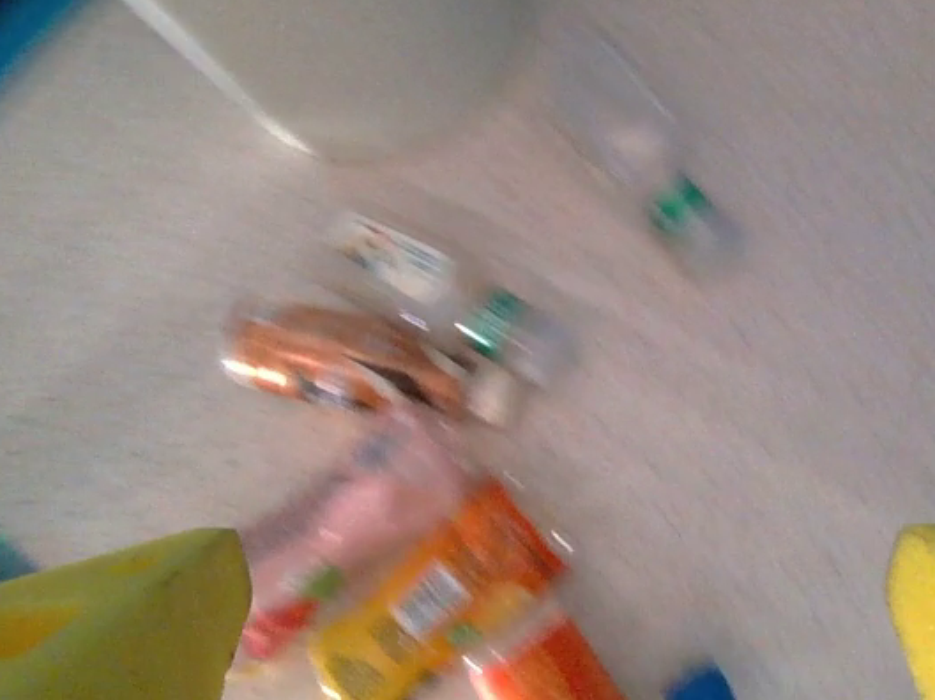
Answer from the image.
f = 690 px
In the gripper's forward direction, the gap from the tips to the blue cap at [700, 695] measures 5.4 in.
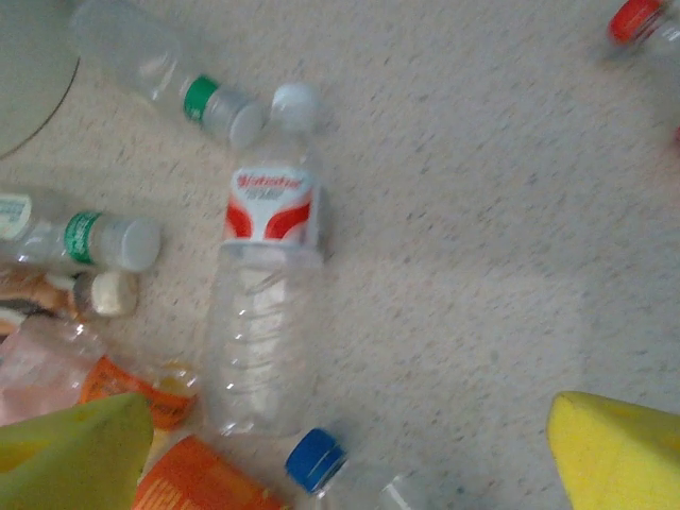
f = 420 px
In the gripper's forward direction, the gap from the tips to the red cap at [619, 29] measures 9.4 in.
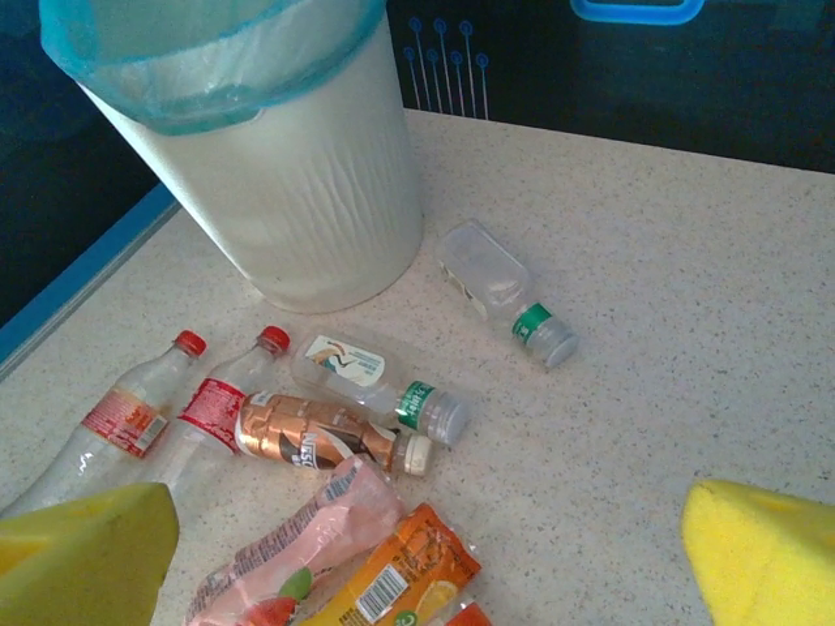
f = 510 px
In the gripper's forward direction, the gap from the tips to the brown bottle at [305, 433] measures 10.4 in.
